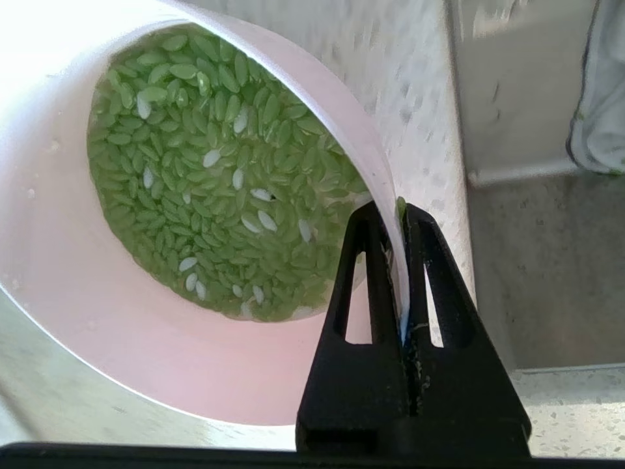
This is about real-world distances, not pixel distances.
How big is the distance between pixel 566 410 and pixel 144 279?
203 millimetres

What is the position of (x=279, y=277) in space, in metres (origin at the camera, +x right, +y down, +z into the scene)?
(-0.013, 0.018, 0.177)

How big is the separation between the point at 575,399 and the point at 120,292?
21.1 centimetres

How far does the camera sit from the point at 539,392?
18.8 cm

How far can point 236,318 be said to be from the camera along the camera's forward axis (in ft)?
0.633

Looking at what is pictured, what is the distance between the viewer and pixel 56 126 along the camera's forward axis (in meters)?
0.166

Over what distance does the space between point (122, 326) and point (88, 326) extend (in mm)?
12

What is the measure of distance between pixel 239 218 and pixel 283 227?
0.019 meters

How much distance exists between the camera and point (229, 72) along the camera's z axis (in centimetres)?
14.6

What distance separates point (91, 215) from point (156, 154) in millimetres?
43

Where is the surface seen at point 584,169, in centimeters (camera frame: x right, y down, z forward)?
(20.8, -5.0, 30.2)

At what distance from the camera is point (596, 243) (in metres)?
0.248

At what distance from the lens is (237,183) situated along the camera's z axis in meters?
0.167

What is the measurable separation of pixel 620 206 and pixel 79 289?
0.319m

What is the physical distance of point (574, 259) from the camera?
0.807 feet

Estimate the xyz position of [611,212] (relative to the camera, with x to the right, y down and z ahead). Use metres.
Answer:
(0.202, -0.015, 0.265)

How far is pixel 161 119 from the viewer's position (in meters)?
0.164

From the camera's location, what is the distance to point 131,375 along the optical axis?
0.176 meters
